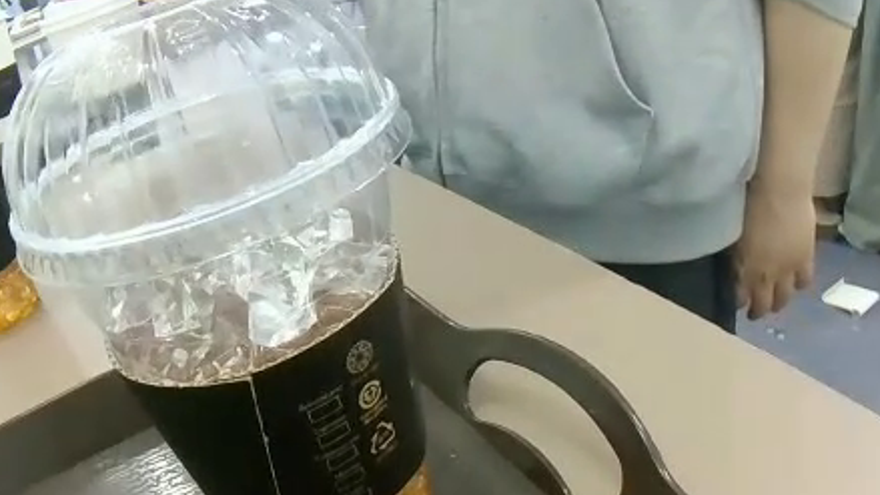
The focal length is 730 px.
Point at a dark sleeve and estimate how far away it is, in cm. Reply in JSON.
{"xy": [305, 429], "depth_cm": 15.9}
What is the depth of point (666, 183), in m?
0.502
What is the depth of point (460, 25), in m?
0.491
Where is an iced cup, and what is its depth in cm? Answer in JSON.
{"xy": [273, 309], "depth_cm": 14.2}
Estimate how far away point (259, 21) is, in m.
0.128
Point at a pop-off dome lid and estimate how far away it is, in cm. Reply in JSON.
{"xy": [205, 107], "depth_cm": 12.4}
